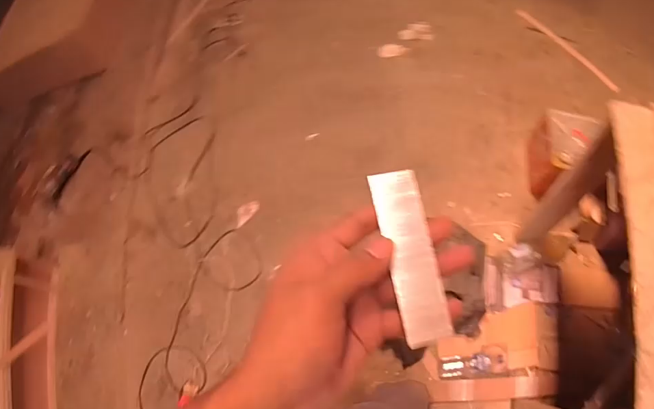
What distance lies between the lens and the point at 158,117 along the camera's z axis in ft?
5.220

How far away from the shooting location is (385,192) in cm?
27.8

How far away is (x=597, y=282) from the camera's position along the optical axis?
1.236m

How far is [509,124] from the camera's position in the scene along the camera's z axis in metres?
1.512

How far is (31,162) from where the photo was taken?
5.117ft

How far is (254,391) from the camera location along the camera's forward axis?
0.704 ft

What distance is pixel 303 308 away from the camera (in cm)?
21.9

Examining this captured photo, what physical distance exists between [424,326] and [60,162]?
1768mm

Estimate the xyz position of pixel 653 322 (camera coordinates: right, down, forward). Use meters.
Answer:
(0.536, 0.170, 0.518)

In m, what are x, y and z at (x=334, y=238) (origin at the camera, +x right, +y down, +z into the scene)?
(0.005, 0.021, 0.264)

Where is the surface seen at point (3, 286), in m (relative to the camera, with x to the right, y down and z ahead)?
(-1.087, 0.201, 1.074)

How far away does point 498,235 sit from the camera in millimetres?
1338

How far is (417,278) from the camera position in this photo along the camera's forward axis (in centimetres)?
25.2
